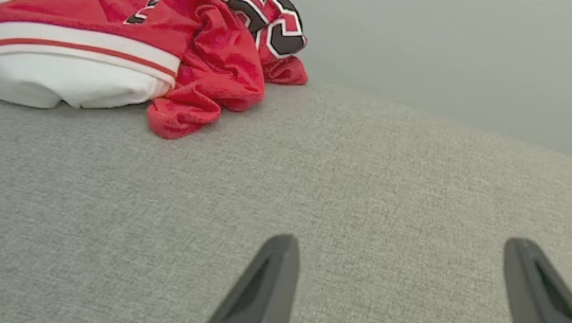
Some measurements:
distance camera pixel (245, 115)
About 36.4 cm from the camera.
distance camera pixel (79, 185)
About 27.9 cm from the camera.
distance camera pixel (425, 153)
About 35.7 cm from the camera.
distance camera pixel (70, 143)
About 31.1 cm from the camera.
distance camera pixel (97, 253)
About 23.9 cm from the camera.
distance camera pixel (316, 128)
About 36.5 cm from the camera.
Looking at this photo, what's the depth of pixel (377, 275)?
Roughly 24.2 cm from the viewpoint.
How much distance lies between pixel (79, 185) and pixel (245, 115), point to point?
It's about 12.2 cm.
